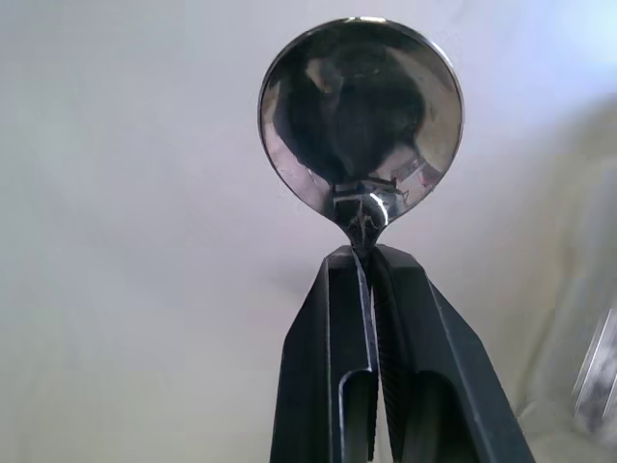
Prompt: What's the depth to the surface at (412, 310)? Measure in centimeters. Round it. Number only.
Response: 7

Prompt: Let me know the depth of the surface at (424, 197). Measure in centimeters. Round it. Number only.
Response: 10

Prompt: Tell me if the metal spoon located at (362, 106) is nearer to the camera than 20 cm. Yes or no? (Use "unknown" if it's out of view.)
Response: Yes

